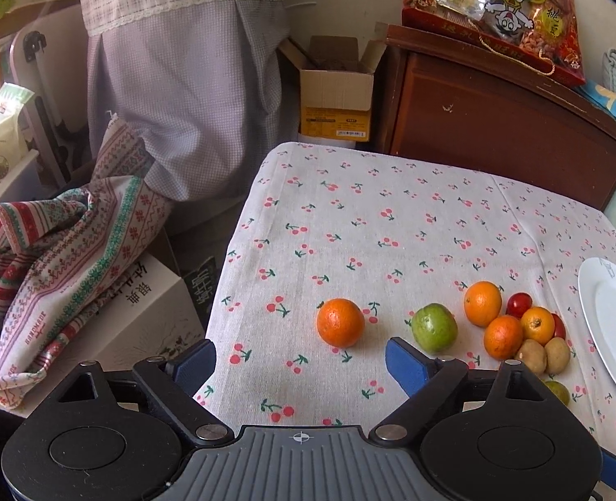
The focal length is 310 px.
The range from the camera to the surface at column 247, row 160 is 46.5cm.
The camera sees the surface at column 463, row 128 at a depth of 35.7cm.
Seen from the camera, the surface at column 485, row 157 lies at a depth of 37.5cm.
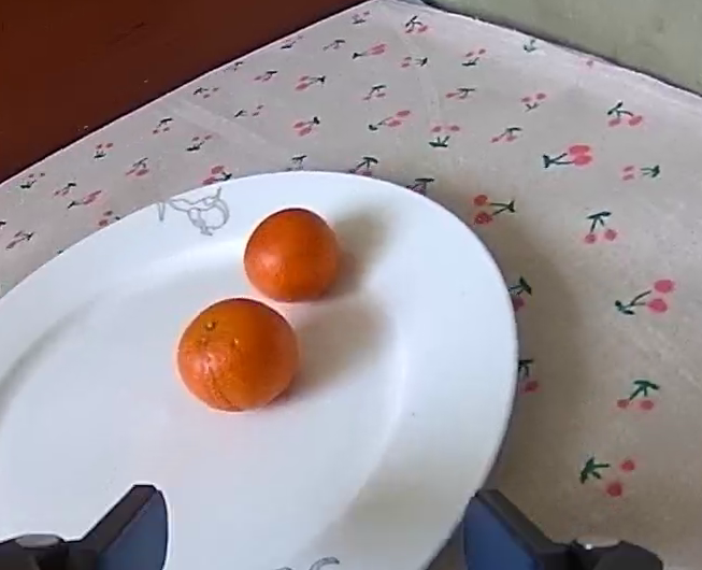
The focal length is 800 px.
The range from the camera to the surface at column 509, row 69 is 33.3cm.
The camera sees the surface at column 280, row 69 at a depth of 40.3cm.
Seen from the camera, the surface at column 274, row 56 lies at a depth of 41.7cm.
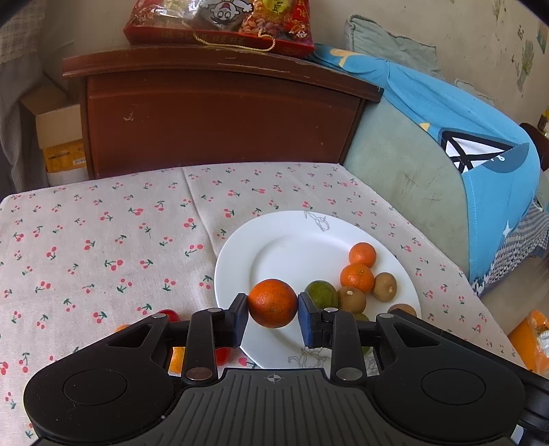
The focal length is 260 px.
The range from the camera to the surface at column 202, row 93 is 29.1cm.
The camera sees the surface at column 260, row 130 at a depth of 36.6cm.
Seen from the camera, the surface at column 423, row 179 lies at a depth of 33.0cm.
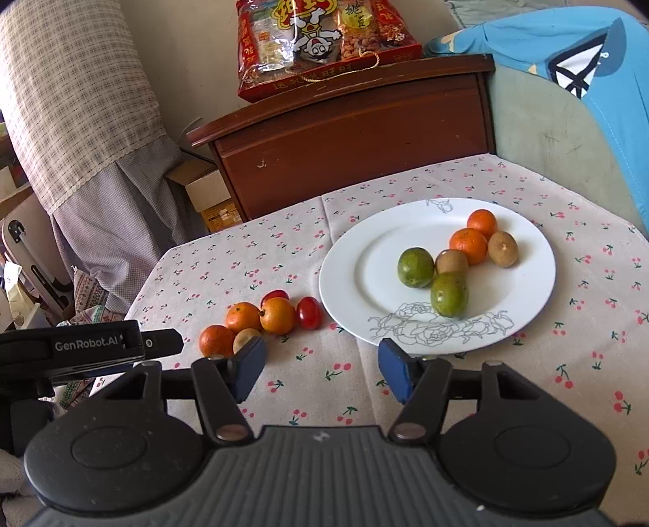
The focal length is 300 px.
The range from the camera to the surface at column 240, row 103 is 74.2cm.
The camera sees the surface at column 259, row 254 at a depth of 36.5cm.
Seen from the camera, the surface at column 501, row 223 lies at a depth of 24.7cm.
